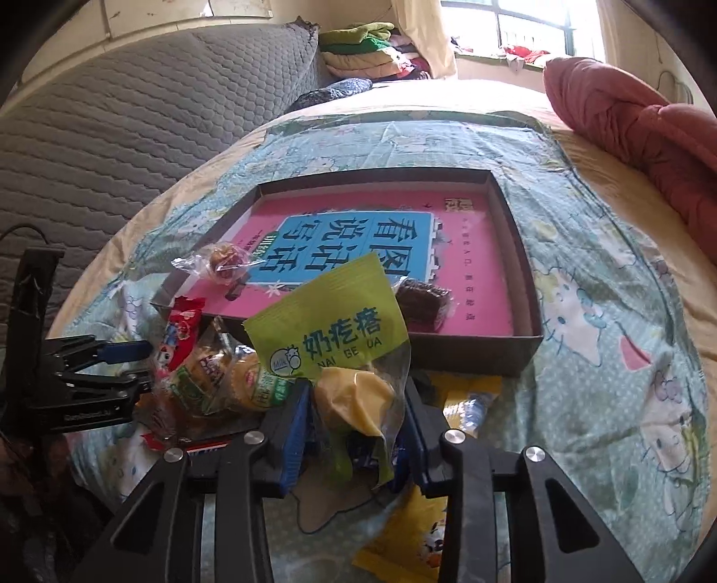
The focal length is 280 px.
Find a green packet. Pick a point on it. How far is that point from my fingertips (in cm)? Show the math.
Where the fingertips would meet: pixel (357, 390), depth ~ 12.9 cm
Green packet: pixel (342, 318), depth ~ 11.9 cm
Ahead = object depth - fingertip depth = 11.9 - 12.9 = -1.0 cm
Right of the fingertips ~ -0.7 cm
Down from the fingertips ~ -3.5 cm
Distance = sqrt(ahead**2 + right**2 + down**2) = sqrt((-1.0)**2 + (-0.7)**2 + (-3.5)**2) = 3.7 cm
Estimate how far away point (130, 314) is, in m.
0.229
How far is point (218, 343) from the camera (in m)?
0.149
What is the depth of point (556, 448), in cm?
10.2
